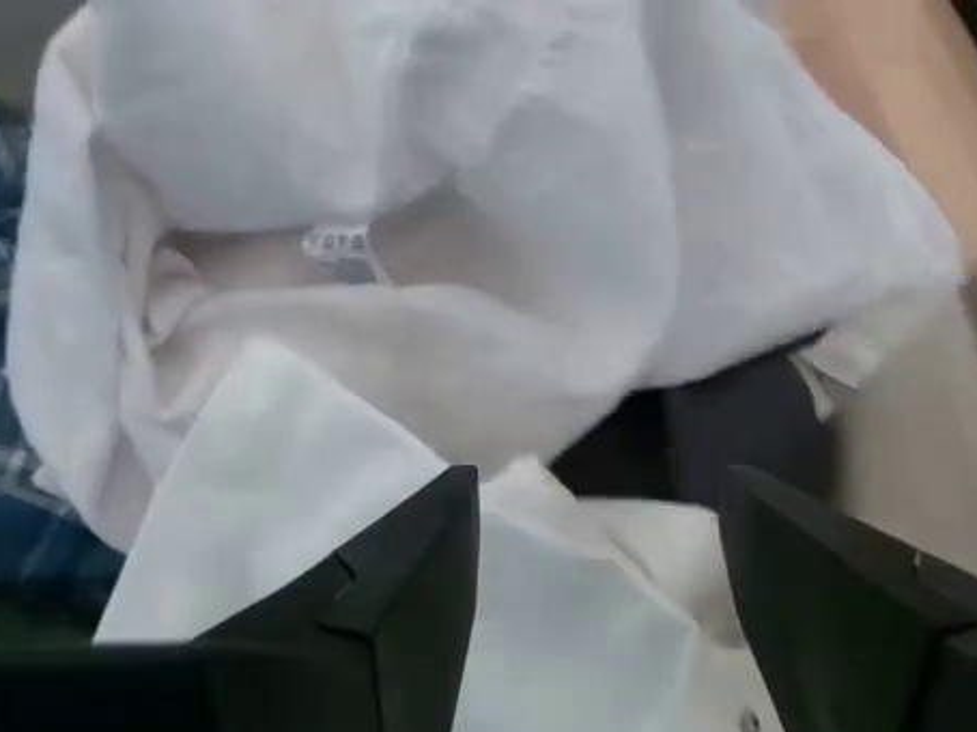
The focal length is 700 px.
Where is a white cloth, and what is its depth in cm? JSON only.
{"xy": [640, 214], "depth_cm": 16.6}
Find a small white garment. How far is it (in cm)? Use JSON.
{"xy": [612, 690], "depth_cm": 16.2}
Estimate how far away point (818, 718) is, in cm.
7.6
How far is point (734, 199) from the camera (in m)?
0.193
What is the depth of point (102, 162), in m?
0.178
